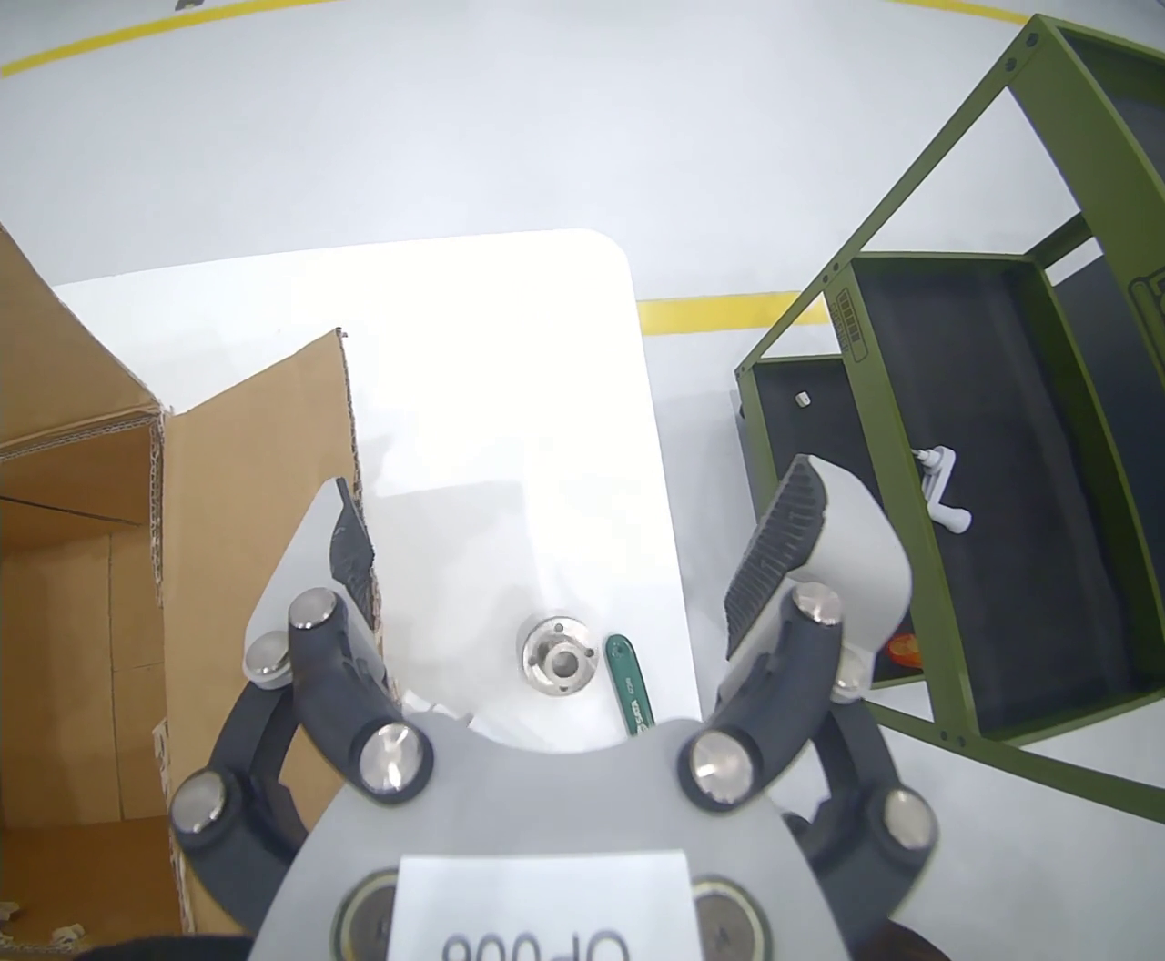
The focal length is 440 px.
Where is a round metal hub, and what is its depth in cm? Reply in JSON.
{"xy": [560, 659], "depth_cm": 31.6}
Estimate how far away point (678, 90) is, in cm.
131.3
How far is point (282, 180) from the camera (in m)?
1.178
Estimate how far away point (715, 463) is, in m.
1.018
